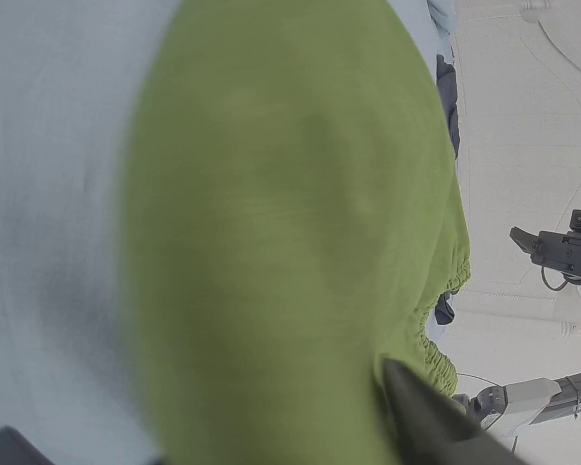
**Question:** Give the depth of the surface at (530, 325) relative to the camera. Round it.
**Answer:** 51 cm

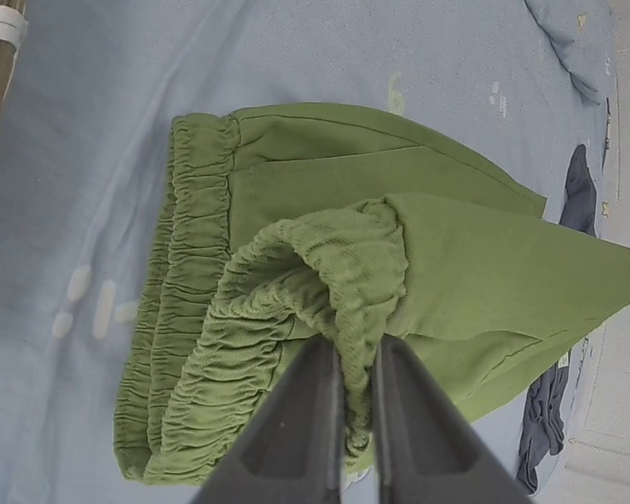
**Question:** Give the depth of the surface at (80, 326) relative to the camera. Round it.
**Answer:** 16 cm

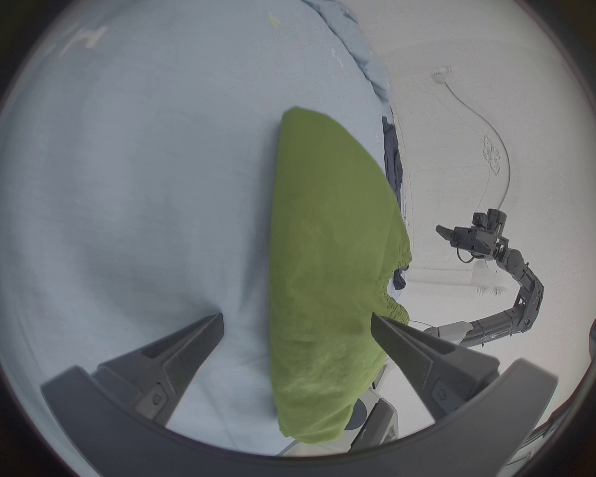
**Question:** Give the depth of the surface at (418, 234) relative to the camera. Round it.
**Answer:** 74 cm

